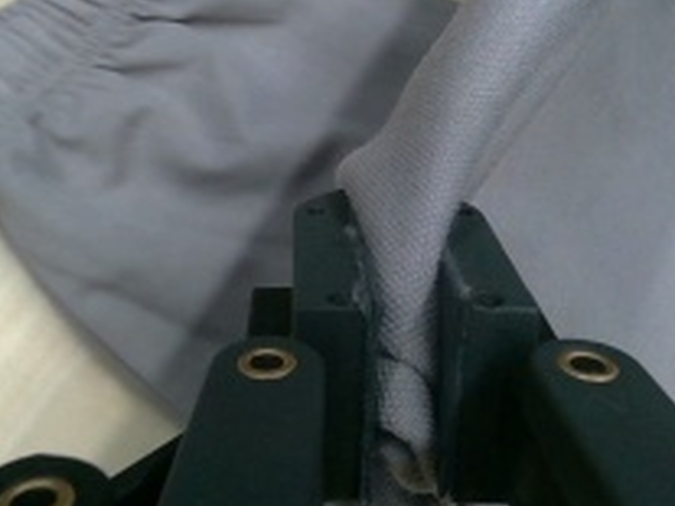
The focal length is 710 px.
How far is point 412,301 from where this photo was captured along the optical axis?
0.285 ft

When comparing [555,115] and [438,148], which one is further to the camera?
[555,115]

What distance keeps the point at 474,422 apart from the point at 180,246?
0.161m

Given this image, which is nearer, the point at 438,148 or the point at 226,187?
the point at 438,148

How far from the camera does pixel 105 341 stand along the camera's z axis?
0.215 meters

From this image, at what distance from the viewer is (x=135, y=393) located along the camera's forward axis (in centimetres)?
21.4

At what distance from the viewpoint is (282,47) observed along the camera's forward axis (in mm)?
258

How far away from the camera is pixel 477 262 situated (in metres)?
0.087

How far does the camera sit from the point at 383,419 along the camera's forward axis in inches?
3.32

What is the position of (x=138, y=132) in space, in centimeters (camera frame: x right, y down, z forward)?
(-6.8, -4.1, 23.8)

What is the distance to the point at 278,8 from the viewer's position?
26.3 centimetres

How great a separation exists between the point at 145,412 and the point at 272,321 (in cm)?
13.8

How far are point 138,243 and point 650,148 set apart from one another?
185mm

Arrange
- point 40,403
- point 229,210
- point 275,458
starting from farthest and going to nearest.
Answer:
point 229,210, point 40,403, point 275,458

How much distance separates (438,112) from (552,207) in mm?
160

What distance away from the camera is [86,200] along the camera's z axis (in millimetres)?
228

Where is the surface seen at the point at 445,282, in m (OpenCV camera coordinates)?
(0.013, 0.003, 0.086)
